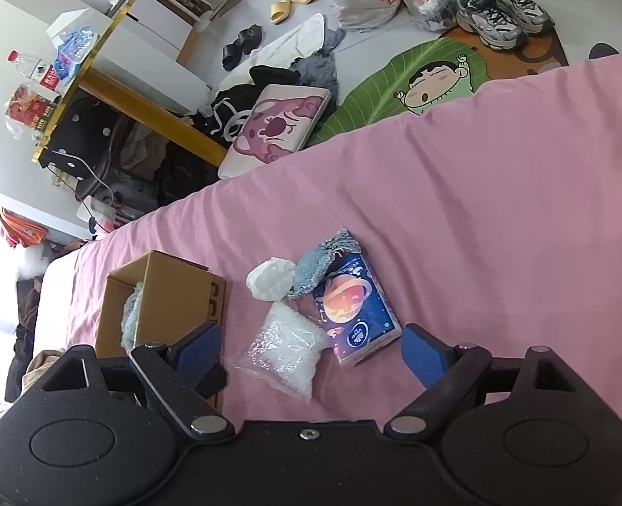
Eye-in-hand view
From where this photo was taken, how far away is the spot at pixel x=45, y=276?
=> roughly 1102 millimetres
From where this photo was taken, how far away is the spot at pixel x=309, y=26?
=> roughly 1274 millimetres
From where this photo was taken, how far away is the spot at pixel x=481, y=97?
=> roughly 240 millimetres
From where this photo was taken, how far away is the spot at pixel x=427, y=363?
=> roughly 104 millimetres
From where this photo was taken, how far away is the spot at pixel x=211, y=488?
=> roughly 41 millimetres
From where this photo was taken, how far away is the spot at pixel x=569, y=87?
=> roughly 184 millimetres
